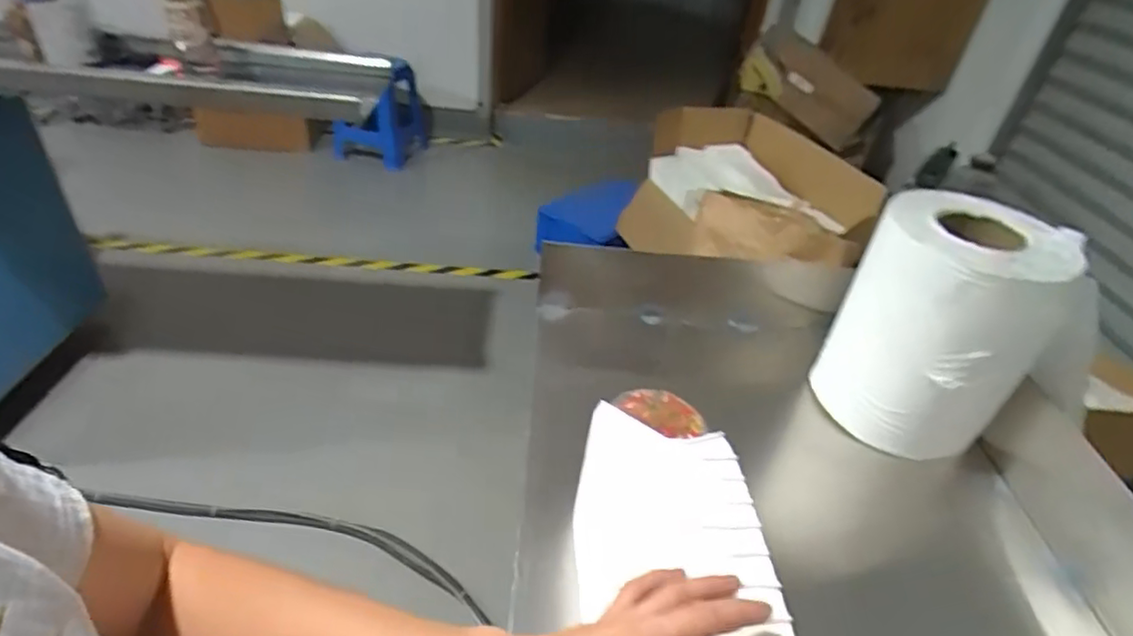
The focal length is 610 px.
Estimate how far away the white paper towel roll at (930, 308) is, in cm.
63.9
